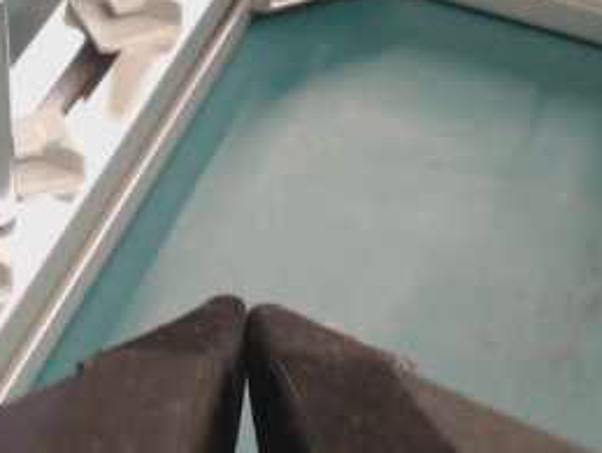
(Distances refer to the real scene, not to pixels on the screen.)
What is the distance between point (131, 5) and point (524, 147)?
0.320ft

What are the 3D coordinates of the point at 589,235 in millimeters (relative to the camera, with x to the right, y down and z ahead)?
(63, 2, 326)

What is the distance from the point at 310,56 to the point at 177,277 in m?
0.079

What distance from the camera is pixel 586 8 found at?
0.366m

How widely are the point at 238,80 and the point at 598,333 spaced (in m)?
0.103

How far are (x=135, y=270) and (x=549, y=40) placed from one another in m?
0.130

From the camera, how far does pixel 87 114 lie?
0.959 ft

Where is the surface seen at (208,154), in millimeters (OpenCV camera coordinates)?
(-21, -16, 330)

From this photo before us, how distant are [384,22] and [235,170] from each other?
6.7 centimetres

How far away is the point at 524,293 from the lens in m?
0.312

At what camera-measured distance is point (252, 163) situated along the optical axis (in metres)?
0.330

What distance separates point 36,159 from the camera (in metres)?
0.277

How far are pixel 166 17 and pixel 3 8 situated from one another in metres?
0.078

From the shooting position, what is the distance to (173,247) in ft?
1.015

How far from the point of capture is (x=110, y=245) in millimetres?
302

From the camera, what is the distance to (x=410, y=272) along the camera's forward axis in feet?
1.025

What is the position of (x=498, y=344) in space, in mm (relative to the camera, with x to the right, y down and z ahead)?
(40, 24, 302)

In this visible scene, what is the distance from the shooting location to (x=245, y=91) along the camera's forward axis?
34.6 cm
